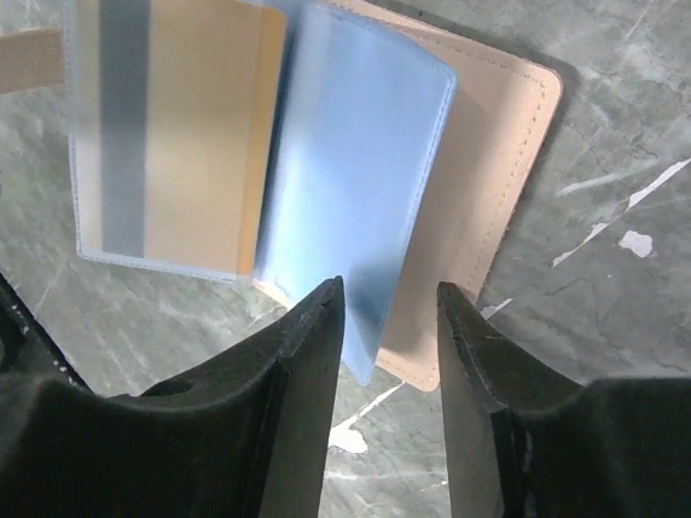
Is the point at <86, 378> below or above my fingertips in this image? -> Below.
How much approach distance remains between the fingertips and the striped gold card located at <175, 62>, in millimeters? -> 45 millimeters.
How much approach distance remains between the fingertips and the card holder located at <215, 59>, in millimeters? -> 46 millimeters.
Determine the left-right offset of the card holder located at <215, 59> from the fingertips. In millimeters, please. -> Left by 48 millimeters.
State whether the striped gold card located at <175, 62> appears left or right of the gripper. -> Left.
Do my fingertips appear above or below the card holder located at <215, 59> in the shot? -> Below.
